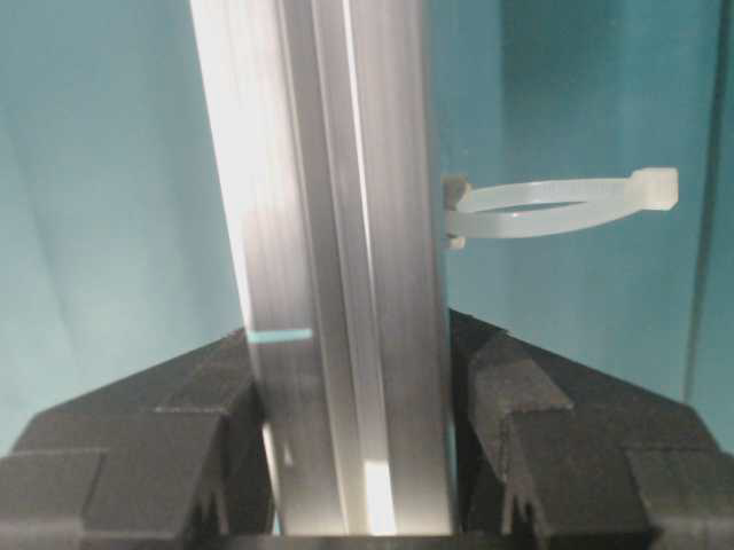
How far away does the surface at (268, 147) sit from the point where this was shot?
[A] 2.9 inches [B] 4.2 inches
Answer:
B
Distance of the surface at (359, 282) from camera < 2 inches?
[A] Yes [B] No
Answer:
B
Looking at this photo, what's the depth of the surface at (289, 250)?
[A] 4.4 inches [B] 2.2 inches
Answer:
A
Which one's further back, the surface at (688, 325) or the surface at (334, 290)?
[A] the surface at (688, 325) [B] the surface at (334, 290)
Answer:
A
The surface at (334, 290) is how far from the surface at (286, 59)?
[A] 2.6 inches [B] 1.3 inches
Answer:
B
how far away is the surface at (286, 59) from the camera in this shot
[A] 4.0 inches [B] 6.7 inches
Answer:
A
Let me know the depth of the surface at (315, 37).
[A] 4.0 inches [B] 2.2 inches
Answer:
A
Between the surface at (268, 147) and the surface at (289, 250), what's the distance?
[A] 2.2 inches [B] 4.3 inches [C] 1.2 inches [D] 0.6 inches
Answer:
D
